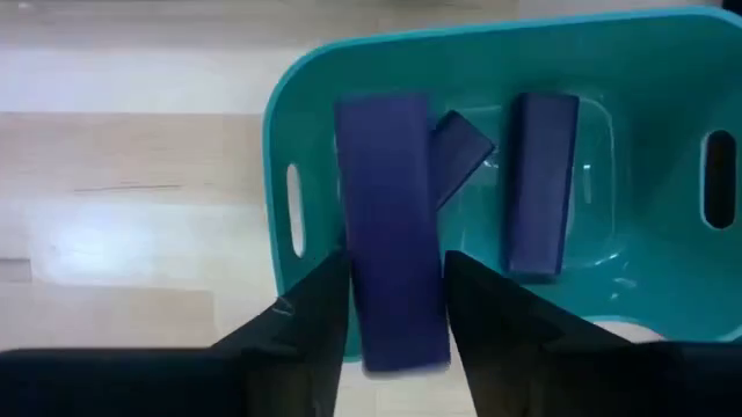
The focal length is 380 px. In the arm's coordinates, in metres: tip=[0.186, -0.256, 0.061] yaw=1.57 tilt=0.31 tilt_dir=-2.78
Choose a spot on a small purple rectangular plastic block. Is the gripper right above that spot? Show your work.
Small purple rectangular plastic block: at (545, 111)
Spot straight below the gripper: (405, 270)
Error right in the picture ≈ 0.058 m
Error up in the picture ≈ 0.055 m
Picture right, in the arm's axes = (cos(yaw), sin(yaw)) = (cos(1.57), sin(1.57)) = (0.001, 1.000)
Picture up, in the arm's axes = (-sin(yaw), cos(yaw)) = (-1.000, 0.001)
Move = error right × picture right + error up × picture up = 0.058 × (0.001, 1.000) + 0.055 × (-1.000, 0.001) = (-0.055, 0.058) m
New position = tip + move = (0.186, -0.256) + (-0.055, 0.058) = (0.131, -0.198) m
Distance to move = √((-0.055)² + 0.058²) = 0.080 m
Lined up (within 0.02 m)? 0.080 ≥ 0.02, so no
